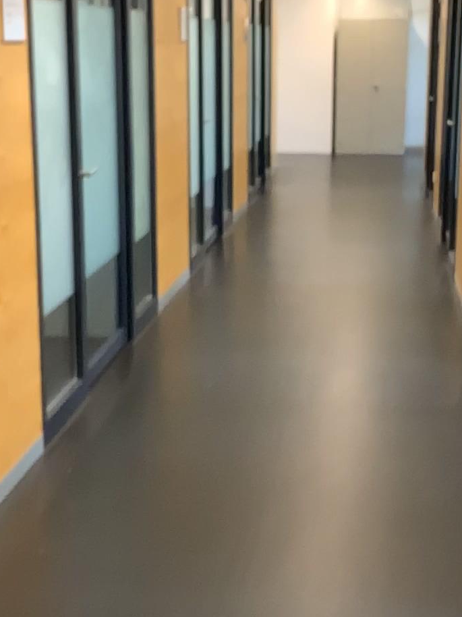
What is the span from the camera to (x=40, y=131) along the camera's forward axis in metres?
4.32

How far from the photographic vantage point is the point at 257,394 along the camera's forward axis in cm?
491

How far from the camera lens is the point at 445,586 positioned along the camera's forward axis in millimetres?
3219

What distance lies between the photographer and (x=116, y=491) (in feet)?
12.8

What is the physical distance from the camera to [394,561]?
3.37 meters

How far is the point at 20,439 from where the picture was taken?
4017 millimetres

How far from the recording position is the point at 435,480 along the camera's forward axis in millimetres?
3979

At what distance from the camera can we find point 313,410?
472 centimetres

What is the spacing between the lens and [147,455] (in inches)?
166
